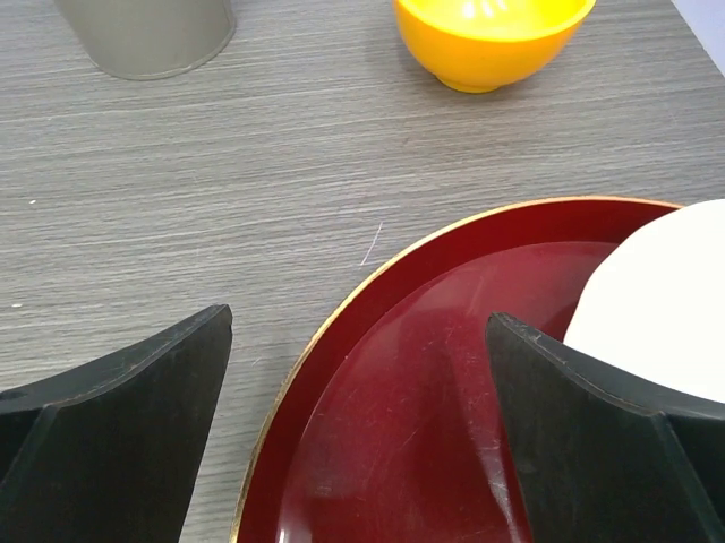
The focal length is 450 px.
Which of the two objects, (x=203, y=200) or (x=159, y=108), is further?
(x=159, y=108)

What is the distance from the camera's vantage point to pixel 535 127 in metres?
0.26

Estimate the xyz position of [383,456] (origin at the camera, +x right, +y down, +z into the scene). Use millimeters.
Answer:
(8, 75, 177)

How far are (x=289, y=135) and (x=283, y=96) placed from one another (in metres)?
0.03

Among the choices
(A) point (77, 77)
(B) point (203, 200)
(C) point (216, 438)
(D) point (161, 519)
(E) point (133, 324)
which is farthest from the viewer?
(A) point (77, 77)

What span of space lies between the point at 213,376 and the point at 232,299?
0.276 ft

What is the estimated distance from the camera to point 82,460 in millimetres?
73

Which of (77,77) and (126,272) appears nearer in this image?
(126,272)

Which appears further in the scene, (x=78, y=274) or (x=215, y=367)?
(x=78, y=274)

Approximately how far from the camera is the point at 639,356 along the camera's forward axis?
0.16 metres

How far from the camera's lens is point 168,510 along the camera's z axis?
0.344 ft

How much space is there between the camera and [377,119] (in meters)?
0.27

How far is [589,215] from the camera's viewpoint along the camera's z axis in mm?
211

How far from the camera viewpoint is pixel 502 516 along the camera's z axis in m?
0.17

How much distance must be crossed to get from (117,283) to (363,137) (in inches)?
6.10

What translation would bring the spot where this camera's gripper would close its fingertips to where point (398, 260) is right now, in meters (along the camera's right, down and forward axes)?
(0.017, -0.022, 0.042)

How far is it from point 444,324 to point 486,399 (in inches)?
1.47

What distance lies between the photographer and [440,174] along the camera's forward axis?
0.814ft

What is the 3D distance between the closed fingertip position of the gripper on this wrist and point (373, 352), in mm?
50

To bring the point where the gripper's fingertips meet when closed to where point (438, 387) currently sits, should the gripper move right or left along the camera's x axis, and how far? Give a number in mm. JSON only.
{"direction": "right", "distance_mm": 35}

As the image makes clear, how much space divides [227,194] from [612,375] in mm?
209

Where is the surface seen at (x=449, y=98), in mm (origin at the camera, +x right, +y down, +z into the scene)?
(53, -107, 276)

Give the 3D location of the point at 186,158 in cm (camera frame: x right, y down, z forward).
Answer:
(-10.3, -6.5, 25.7)

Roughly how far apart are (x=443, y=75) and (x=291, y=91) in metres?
0.10

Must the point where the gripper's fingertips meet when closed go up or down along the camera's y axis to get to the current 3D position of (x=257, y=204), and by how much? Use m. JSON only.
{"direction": "up", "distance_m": 0.054}

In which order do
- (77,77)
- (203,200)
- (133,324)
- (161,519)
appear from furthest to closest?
(77,77)
(203,200)
(133,324)
(161,519)

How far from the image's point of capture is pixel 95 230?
0.23 m
